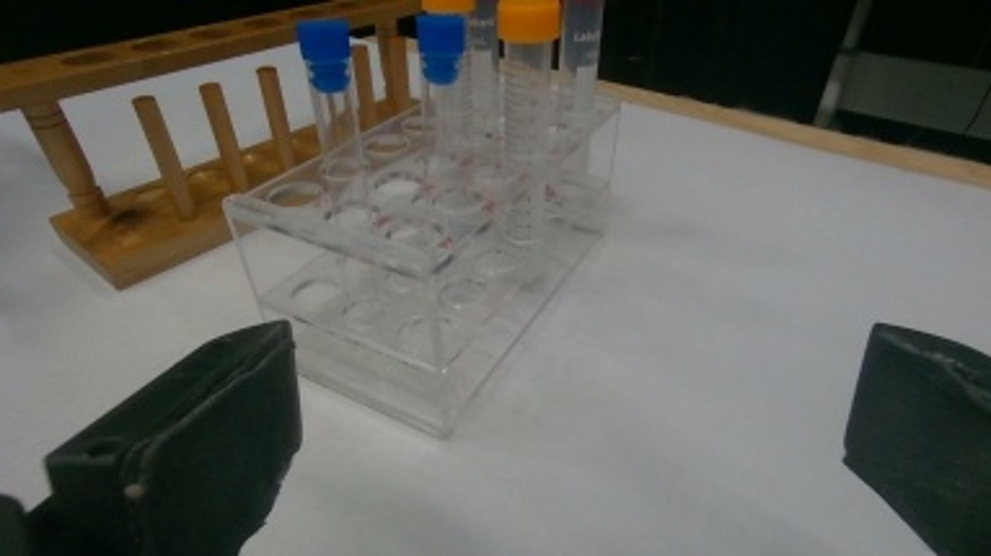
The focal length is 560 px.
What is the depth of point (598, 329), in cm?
24.0
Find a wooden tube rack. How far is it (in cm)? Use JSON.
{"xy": [135, 231], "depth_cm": 27.3}
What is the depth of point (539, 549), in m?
0.164
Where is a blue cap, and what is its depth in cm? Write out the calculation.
Position in the image: (441, 29)
Edge pixels: (420, 49), (464, 49)
Size in the image = 464 - 420 = 44 px
Real size ~ 1.4 cm
Depth = focal length * real size / size in the image = 560 * 1.4 / 44 = 17.8 cm
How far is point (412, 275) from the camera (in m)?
0.153
